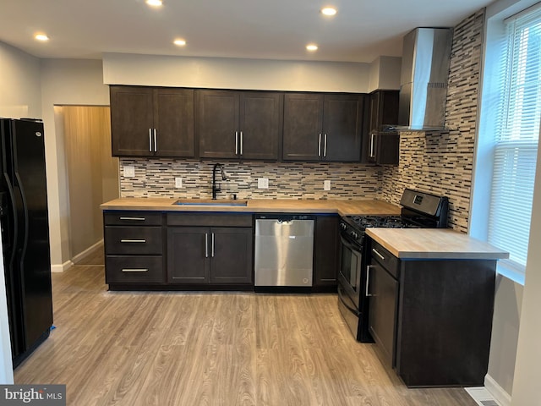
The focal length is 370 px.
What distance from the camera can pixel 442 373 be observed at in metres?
2.33

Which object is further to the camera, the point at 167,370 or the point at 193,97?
the point at 193,97

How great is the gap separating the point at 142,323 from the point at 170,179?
1.74 metres

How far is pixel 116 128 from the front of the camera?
3.88 metres

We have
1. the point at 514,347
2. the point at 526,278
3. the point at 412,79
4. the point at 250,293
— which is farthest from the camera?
the point at 250,293

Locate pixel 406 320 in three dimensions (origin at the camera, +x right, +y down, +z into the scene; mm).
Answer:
(845, 734, 2277)

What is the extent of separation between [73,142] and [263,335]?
138 inches

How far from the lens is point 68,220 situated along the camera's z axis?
4520 mm

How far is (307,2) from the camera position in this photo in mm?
2449

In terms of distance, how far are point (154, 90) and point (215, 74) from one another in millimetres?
678

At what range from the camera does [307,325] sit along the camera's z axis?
318cm

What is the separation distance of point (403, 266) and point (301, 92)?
94.9 inches

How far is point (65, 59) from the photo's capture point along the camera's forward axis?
413 cm

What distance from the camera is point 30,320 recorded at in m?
2.60

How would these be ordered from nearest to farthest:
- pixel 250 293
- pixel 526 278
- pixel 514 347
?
1. pixel 526 278
2. pixel 514 347
3. pixel 250 293

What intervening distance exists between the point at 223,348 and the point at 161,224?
151cm

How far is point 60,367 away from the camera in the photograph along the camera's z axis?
98.0 inches

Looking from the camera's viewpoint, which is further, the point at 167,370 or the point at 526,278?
the point at 167,370

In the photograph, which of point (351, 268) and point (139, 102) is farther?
point (139, 102)

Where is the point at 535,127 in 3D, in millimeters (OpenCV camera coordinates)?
(1584, -452, 2186)

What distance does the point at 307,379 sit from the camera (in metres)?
2.41

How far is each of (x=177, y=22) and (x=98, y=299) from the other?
8.80 ft

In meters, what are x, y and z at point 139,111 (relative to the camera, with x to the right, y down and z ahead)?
(-1.40, -0.97, 3.88)
